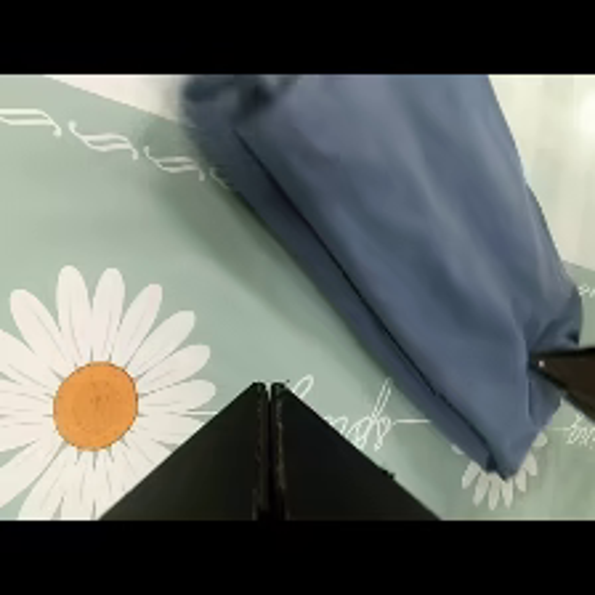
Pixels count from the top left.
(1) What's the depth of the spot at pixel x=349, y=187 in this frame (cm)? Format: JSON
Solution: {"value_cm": 33.9}
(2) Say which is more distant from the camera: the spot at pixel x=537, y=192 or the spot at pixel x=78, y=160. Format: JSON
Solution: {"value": "spot at pixel x=537, y=192"}
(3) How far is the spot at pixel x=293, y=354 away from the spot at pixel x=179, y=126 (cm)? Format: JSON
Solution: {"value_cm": 13.2}
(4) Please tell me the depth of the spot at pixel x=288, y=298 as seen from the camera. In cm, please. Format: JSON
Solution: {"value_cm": 34.1}
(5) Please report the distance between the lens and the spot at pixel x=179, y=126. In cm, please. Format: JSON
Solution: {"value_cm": 29.7}
